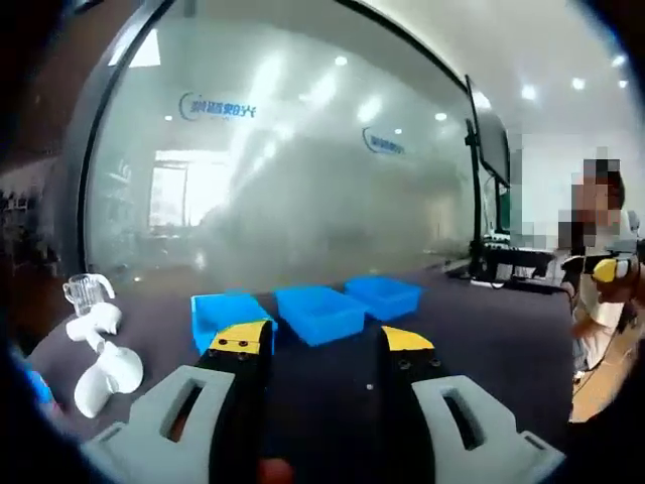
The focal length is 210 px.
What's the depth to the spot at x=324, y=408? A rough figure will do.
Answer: about 0.17 m
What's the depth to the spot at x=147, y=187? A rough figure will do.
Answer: about 0.40 m
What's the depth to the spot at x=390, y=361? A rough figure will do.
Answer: about 0.07 m
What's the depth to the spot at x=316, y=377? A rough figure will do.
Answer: about 0.23 m
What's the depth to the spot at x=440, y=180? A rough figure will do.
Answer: about 1.06 m
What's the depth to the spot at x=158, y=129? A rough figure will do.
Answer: about 0.39 m
